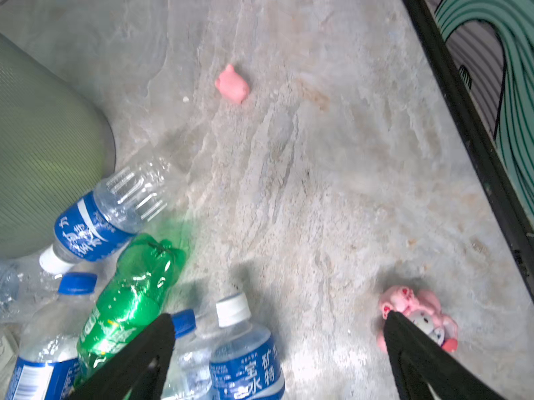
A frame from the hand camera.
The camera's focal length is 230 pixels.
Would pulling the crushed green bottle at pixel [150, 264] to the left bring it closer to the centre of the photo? no
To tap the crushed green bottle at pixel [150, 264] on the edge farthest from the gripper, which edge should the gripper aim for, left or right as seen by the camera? left
